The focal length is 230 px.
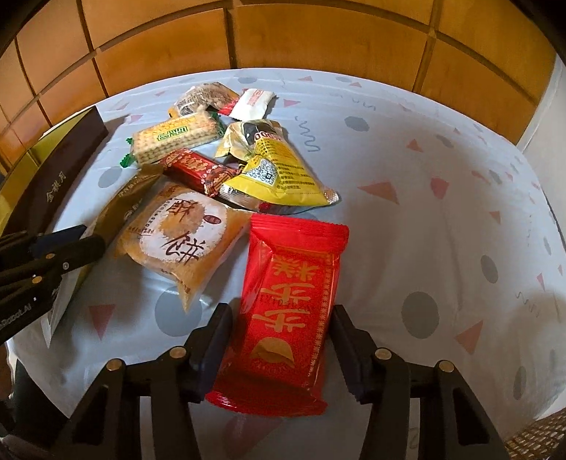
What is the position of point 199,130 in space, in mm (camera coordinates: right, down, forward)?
(-81, -99, 195)

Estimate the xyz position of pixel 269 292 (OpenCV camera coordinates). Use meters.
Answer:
(-0.007, 0.031, 0.108)

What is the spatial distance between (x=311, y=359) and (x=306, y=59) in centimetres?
48.3

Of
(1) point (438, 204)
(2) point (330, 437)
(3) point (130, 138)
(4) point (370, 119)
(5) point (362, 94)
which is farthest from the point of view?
(5) point (362, 94)

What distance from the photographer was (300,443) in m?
0.08

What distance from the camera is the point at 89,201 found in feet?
0.54

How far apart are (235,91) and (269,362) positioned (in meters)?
0.33

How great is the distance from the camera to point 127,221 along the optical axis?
5.72 inches

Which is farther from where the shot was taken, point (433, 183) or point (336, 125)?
point (336, 125)

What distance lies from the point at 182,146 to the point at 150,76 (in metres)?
0.41

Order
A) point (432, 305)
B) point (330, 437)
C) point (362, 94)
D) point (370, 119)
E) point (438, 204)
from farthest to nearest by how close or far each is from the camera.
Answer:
point (362, 94) → point (370, 119) → point (438, 204) → point (432, 305) → point (330, 437)

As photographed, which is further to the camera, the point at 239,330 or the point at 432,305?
the point at 432,305

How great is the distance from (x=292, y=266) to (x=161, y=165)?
138 mm

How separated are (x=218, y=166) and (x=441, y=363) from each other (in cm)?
18.1

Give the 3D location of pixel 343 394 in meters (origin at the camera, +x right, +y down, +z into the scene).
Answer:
(0.033, 0.087, 0.093)

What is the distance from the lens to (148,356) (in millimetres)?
99

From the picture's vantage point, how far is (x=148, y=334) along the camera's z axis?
0.11 metres

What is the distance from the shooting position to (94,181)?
180mm

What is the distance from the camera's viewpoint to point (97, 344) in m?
0.10

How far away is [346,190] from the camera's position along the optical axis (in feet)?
0.57

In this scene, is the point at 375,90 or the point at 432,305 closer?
the point at 432,305

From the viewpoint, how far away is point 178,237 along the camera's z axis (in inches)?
4.60

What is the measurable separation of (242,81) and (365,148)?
233 millimetres
